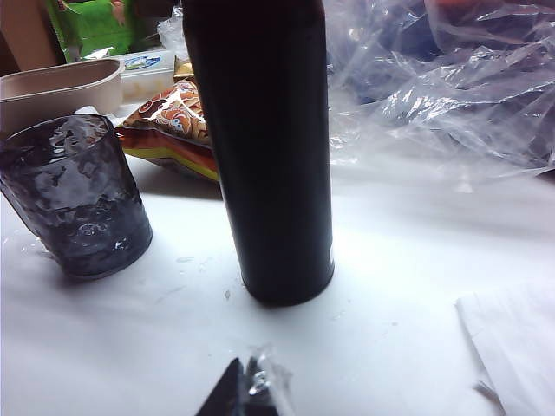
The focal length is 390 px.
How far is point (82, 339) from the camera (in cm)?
25.1
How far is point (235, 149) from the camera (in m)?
0.19
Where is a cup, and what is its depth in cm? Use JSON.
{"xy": [68, 182], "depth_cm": 24.7}
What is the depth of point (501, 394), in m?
0.19
